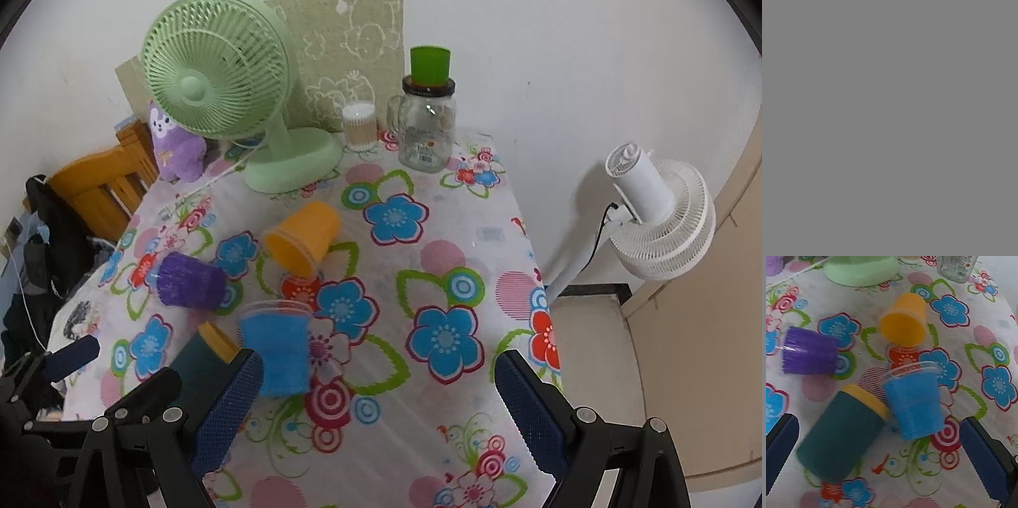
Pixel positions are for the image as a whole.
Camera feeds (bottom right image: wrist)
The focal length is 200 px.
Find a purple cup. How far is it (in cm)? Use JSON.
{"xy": [809, 352], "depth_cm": 24.4}
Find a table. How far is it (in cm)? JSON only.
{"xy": [980, 333], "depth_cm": 35.0}
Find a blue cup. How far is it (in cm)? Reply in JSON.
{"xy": [914, 401], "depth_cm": 22.4}
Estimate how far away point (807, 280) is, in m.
0.406
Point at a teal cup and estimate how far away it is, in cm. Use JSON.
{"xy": [840, 432], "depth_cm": 19.7}
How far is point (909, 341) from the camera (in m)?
0.304
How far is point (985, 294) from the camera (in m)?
0.419
